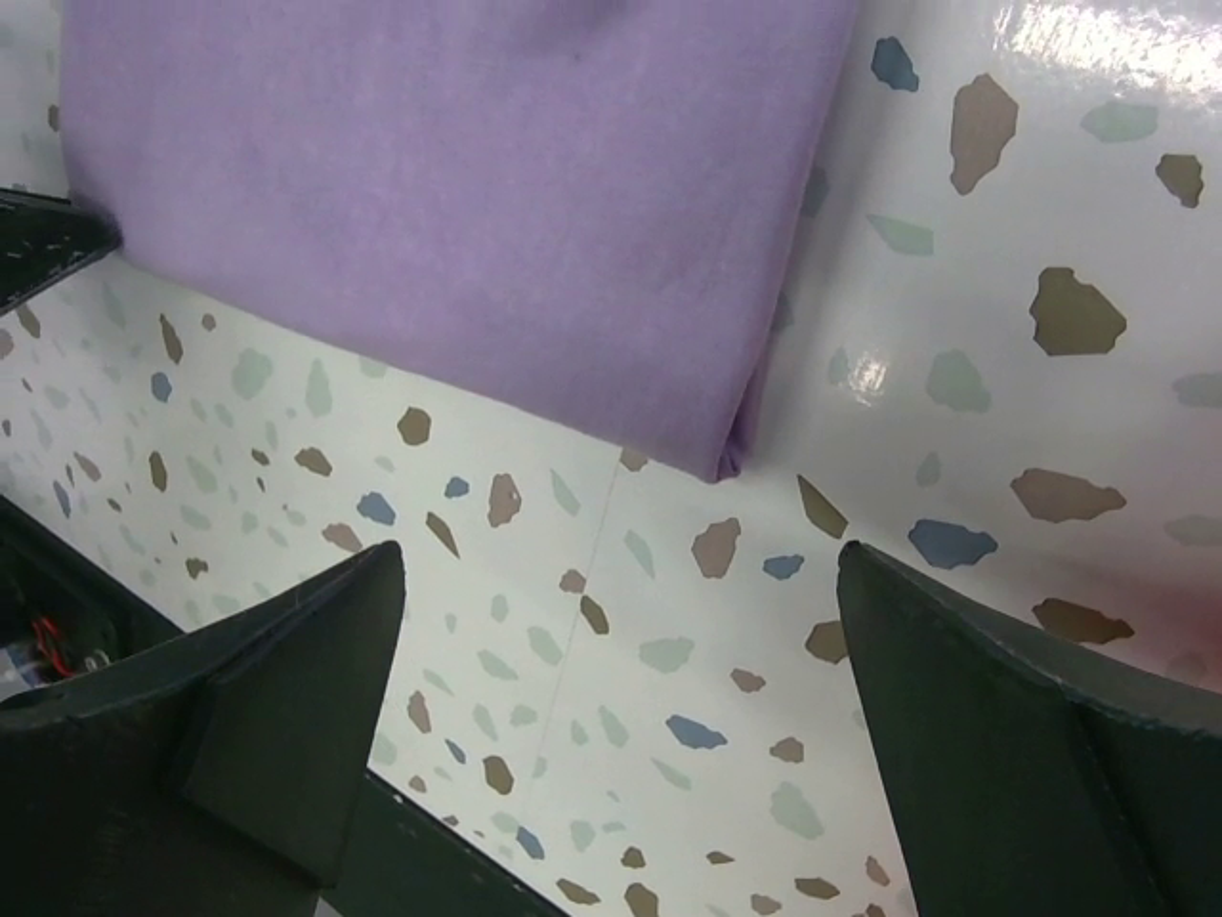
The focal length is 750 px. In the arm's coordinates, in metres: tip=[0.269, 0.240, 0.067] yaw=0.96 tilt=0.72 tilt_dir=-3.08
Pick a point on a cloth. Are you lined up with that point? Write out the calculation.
Cloth: at (524, 201)
Where the gripper would land if lowered straight down: (708, 489)
Error right in the image ~ -0.058 m
Error up in the image ~ 0.068 m
Image right, in the arm's axes = (cos(yaw), sin(yaw)) = (cos(0.96), sin(0.96)) = (0.574, 0.819)
Image up, in the arm's axes = (-sin(yaw), cos(yaw)) = (-0.819, 0.574)
Move = error right * image right + error up * image up = -0.058 * (0.574, 0.819) + 0.068 * (-0.819, 0.574) = (-0.089, -0.008) m
New position = tip + move = (0.269, 0.240) + (-0.089, -0.008) = (0.180, 0.232) m
Length of the move = sqrt((-0.089)**2 + (-0.008)**2) = 0.089 m
Lined up (within 0.02 m)? 0.089 >= 0.02, so no
